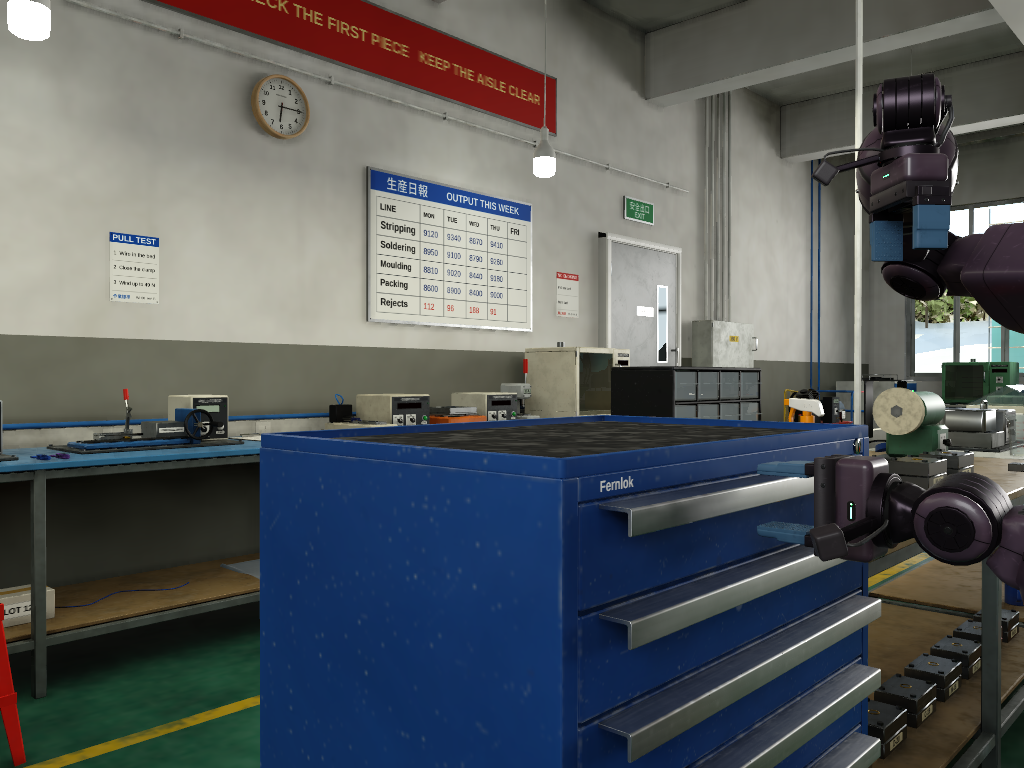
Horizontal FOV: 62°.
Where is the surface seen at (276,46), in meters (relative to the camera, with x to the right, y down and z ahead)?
(-1.148, -1.646, 4.116)

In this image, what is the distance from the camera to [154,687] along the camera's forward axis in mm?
2817

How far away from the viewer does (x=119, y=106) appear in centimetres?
356.6

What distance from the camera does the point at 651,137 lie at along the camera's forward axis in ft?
21.445

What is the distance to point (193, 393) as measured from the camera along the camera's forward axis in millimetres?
3815

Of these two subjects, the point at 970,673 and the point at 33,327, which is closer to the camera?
the point at 970,673

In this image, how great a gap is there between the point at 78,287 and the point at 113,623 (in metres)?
1.396

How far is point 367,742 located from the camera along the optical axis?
2.811 ft

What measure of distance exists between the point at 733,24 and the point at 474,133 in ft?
7.281

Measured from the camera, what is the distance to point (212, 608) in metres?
3.158

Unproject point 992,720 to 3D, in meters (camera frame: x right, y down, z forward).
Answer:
(1.145, 0.802, 2.011)

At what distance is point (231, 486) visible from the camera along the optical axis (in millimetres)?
3955

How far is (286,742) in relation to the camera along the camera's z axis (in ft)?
3.141

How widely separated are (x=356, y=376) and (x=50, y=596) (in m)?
1.917

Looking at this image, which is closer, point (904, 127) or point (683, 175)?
point (904, 127)

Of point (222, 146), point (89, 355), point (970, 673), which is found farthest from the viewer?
point (222, 146)

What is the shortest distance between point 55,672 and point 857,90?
11.885 feet

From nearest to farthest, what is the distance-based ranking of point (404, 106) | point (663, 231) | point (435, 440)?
point (435, 440)
point (404, 106)
point (663, 231)

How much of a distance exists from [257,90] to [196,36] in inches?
13.34

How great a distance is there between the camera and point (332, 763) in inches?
35.34

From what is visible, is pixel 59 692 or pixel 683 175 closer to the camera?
pixel 59 692

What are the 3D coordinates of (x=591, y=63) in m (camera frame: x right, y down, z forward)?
(0.562, -2.267, 5.970)

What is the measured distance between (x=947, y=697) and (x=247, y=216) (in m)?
3.403
